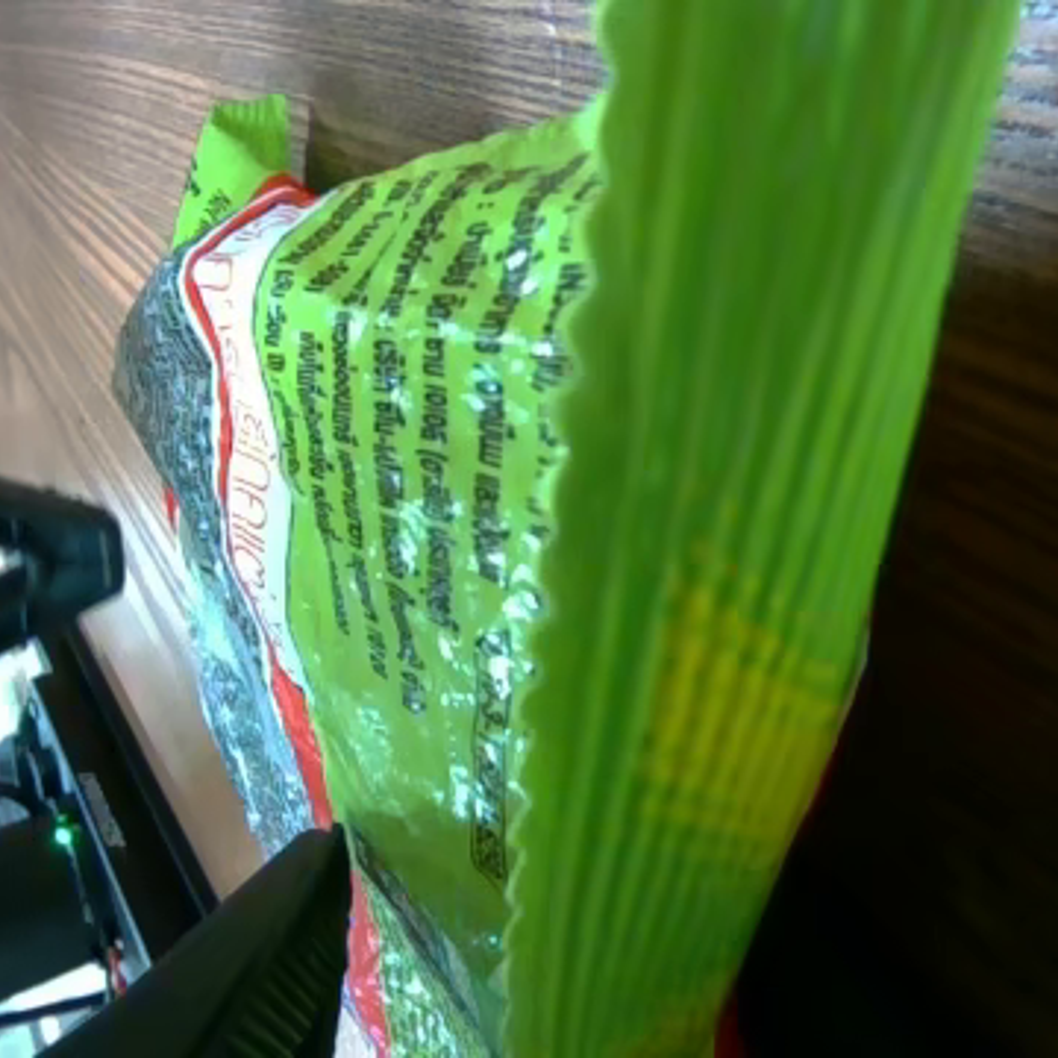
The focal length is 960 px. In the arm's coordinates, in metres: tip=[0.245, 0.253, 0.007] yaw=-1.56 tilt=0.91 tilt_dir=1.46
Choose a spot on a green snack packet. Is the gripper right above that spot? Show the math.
Green snack packet: at (474, 601)
Where the gripper would land: (538, 876)
Gap right in the picture ≈ 0.011 m (measured parallel to the ground, though from here the point appears left of the landing spot)
Gap up in the picture ≈ 0.038 m
Picture right, in the arm's axes = (cos(yaw), sin(yaw)) = (cos(-1.56), sin(-1.56)) = (0.011, -1.000)
Picture up, in the arm's axes = (-sin(yaw), cos(yaw)) = (1.000, 0.011)
Move = gap right · picture right + gap up · picture up = 0.011 · (0.011, -1.000) + 0.038 · (1.000, 0.011) = (0.038, -0.011) m
Target = tip + move = (0.245, 0.253) + (0.038, -0.011) = (0.283, 0.242) m
Distance to move = √(0.038² + (-0.011)²) = 0.040 m
Lined up (within 0.02 m)? 0.040 ≥ 0.02, so no
